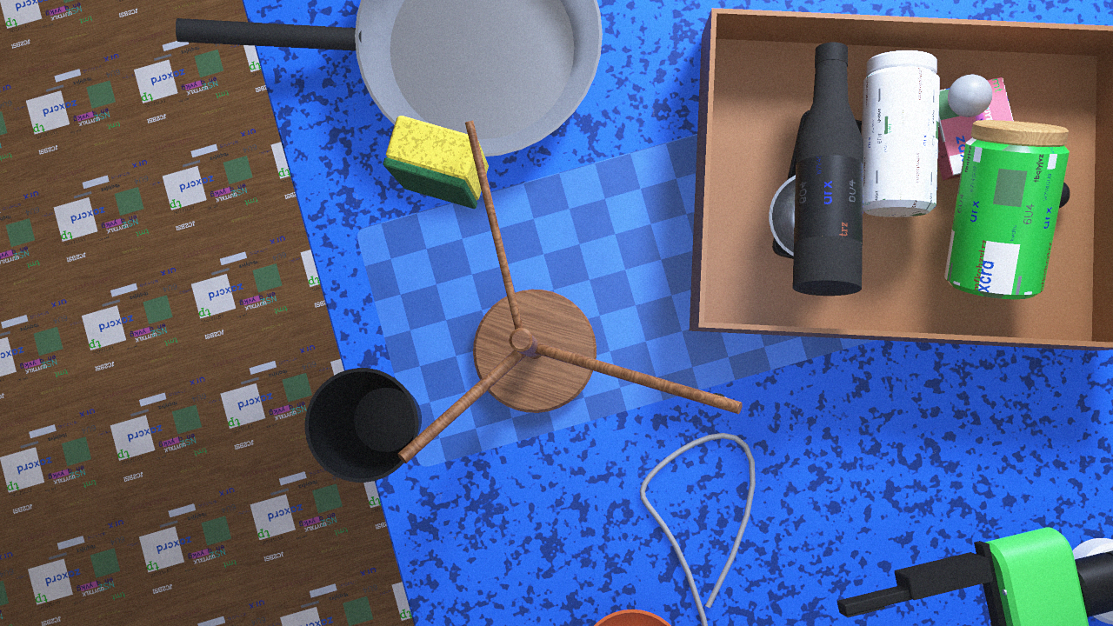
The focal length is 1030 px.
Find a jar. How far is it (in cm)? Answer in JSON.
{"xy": [1007, 209], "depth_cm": 91.7}
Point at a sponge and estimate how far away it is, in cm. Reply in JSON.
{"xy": [434, 162], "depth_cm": 71.0}
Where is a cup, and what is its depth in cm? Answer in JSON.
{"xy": [361, 424], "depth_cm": 91.4}
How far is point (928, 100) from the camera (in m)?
0.960
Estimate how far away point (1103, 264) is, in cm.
99.8
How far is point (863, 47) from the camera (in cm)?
103.5
